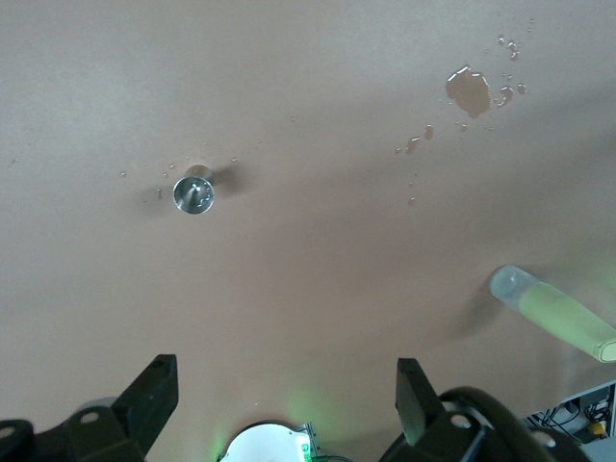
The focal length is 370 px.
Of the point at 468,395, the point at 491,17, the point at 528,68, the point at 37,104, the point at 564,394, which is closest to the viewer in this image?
the point at 468,395

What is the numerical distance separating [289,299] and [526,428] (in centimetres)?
56.4

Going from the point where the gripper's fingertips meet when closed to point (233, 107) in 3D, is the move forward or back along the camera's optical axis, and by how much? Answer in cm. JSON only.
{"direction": "forward", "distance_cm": 36.9}

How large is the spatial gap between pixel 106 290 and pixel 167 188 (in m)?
0.19

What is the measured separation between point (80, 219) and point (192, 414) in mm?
400

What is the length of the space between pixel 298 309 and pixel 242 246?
156 millimetres

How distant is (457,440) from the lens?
96 millimetres

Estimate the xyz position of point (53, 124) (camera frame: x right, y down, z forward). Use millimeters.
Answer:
(-343, -147, 492)

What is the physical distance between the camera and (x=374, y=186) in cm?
61.9

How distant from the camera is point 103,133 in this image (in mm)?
508

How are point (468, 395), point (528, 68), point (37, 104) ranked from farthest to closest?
point (528, 68) → point (37, 104) → point (468, 395)

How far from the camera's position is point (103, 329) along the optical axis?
0.60 meters

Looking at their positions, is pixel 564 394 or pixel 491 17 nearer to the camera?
pixel 491 17

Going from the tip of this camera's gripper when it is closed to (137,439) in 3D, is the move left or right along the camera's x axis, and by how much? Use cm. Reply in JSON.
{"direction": "left", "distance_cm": 4.6}

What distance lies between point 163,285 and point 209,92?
30.4cm

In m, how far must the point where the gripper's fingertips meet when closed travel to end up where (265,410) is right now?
0.62

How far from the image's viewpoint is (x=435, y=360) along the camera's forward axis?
768 mm

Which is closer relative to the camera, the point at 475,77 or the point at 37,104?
the point at 37,104

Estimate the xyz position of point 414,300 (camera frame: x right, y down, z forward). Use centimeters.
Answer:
(19.7, 12.5, 71.0)

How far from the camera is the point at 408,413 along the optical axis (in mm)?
133

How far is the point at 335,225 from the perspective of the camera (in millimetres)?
626

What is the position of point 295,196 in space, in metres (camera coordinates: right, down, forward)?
(-0.024, -0.061, 0.596)

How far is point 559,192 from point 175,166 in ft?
2.26

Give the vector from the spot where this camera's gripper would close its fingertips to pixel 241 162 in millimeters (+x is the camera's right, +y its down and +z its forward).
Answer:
(-94, -172, 396)

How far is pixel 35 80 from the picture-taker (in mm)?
473

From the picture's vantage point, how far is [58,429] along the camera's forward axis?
0.348 ft
